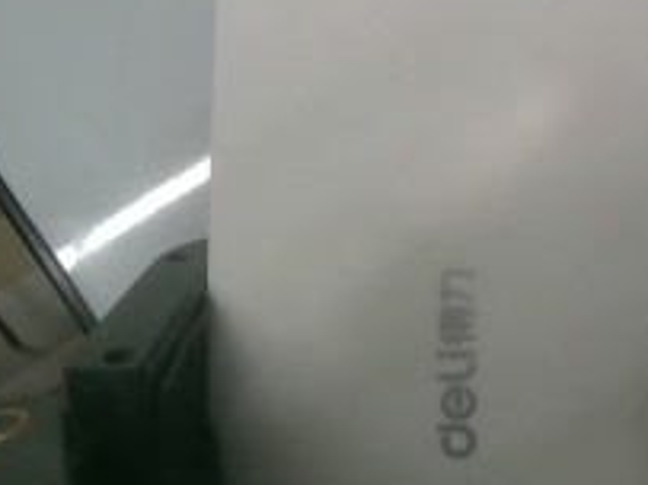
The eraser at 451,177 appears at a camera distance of 8 cm.
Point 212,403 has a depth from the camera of 9 cm.
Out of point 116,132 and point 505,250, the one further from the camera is point 116,132.
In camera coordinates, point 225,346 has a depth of 9 cm.
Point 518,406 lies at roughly 8 cm from the camera.
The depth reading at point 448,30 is 9 cm.
